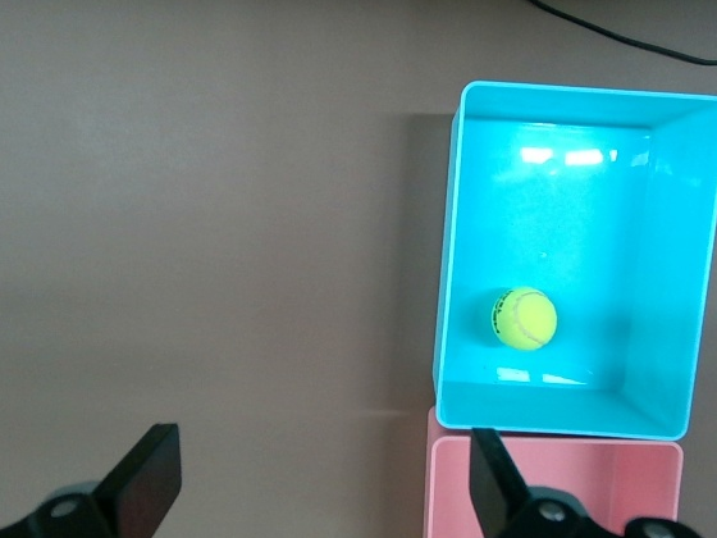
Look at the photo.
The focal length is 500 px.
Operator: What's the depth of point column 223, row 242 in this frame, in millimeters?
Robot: 557 mm
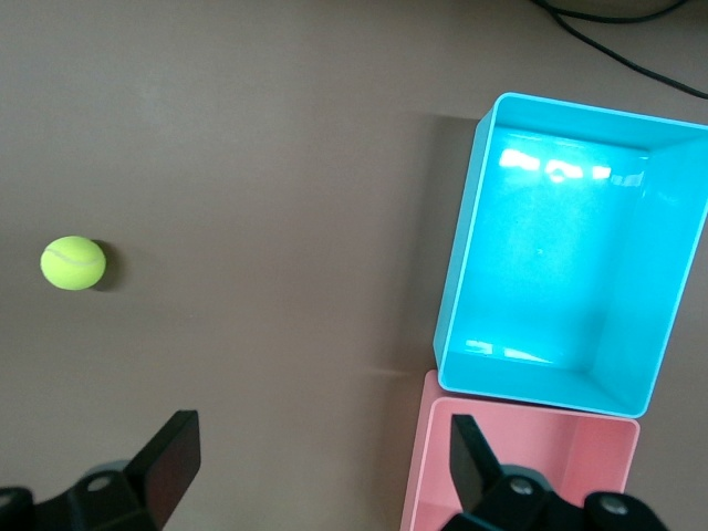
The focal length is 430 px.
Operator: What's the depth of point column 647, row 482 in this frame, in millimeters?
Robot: 608 mm
